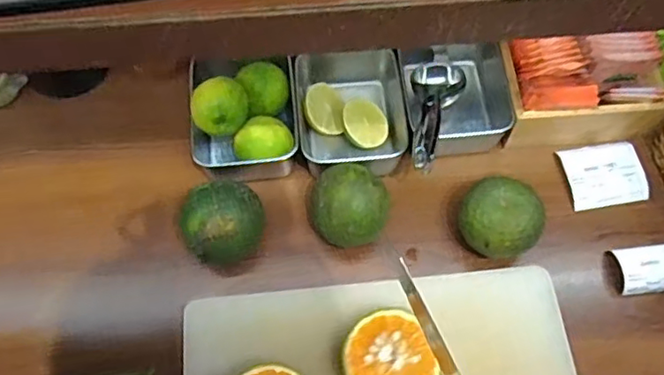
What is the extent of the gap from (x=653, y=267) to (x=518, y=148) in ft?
0.574

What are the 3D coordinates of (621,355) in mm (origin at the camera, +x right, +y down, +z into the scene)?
(264, 153, 542)

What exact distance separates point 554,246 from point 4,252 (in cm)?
55.2

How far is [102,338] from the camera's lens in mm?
551

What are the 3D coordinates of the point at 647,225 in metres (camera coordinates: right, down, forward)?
(0.318, 0.038, 0.600)

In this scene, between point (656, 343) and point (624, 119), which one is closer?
point (656, 343)

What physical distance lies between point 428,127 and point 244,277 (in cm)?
23.0

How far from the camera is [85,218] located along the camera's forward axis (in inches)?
24.22

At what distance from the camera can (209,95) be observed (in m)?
0.563

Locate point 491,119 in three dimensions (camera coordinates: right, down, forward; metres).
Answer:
(0.174, -0.074, 0.648)

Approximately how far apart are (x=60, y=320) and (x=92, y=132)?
0.253 metres

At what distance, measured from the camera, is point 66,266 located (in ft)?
1.946

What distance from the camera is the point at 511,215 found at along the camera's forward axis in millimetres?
533

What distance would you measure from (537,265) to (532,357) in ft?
0.291

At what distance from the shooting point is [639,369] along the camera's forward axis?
538 mm

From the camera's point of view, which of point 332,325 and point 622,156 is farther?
point 622,156

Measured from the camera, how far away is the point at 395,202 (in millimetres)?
609

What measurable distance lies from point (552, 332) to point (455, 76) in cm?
27.8

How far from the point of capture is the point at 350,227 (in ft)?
1.764

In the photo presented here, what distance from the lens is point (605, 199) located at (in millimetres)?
605
